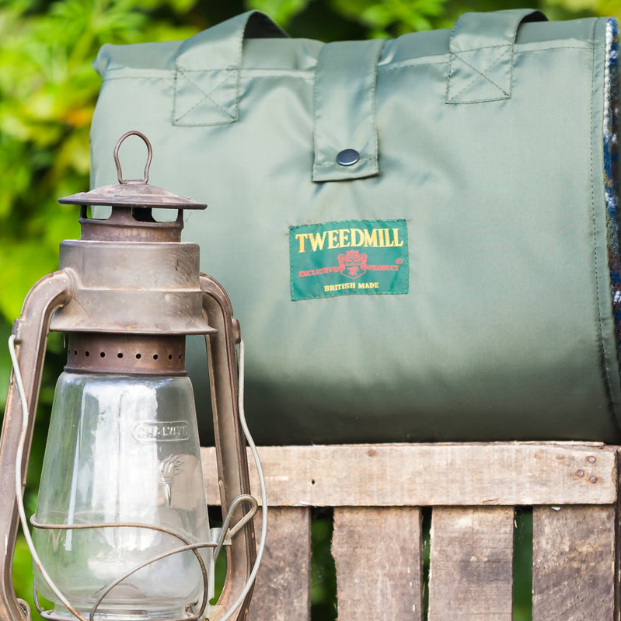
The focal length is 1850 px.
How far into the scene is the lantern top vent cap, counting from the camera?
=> Somewhere near 1.23 m.
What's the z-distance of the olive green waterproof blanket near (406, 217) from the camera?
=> It's about 1.36 m away.
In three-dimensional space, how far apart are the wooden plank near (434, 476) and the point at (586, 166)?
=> Close to 0.26 m.
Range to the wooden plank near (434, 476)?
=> The wooden plank near (434, 476) sits about 1.38 m away.
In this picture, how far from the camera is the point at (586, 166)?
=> 1.33 m or so.
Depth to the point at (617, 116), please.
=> The depth is 1.36 m.
